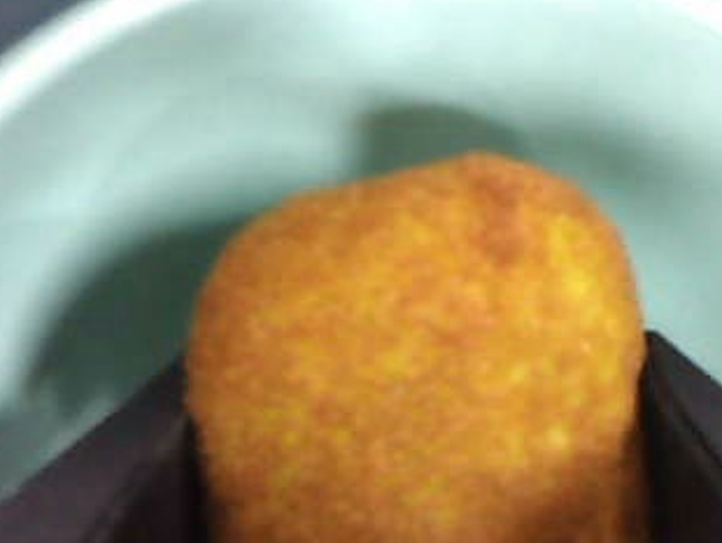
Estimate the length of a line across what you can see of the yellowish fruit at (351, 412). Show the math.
Physical span: about 4.3 cm
Opposite edges: (192, 412), (641, 412)
Apparent span = 641 - 192 = 449 px
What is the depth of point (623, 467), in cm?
9.8
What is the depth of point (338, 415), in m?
0.09
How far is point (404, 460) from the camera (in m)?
0.09
